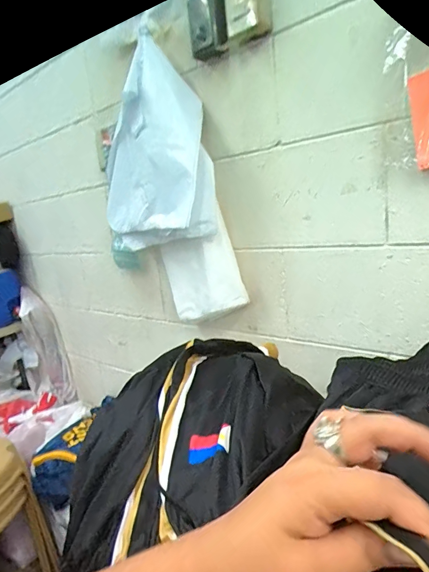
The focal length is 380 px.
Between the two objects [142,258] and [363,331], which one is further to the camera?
[142,258]

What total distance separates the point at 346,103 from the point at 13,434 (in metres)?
1.39

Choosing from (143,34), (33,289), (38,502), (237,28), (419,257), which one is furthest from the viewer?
(33,289)

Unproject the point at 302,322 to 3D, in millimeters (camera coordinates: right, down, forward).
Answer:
(195, 82, 833)

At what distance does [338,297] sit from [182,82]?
1.865ft

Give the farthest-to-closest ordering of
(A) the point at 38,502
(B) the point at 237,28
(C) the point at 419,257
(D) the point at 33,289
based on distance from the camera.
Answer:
(D) the point at 33,289 > (A) the point at 38,502 > (B) the point at 237,28 > (C) the point at 419,257

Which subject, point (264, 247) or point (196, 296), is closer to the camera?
point (264, 247)

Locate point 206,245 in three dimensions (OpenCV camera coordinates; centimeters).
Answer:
(-1.9, -9.3, 85.6)

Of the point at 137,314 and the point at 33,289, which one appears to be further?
the point at 33,289

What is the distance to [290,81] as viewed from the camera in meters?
0.73

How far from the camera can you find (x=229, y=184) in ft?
2.66

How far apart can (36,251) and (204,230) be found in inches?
34.17

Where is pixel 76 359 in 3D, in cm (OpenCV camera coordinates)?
(-52.3, 27.7, 142.1)

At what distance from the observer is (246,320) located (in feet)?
3.03

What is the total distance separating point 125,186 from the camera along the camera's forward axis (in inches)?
37.36

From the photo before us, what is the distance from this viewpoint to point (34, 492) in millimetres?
1044

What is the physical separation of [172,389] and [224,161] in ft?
1.68

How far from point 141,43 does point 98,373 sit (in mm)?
1069

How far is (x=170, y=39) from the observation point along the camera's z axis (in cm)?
86.4

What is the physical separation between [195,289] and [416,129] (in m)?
0.56

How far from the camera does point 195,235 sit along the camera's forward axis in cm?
85.5

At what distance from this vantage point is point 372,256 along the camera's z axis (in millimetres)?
692

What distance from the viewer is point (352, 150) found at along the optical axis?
2.228ft
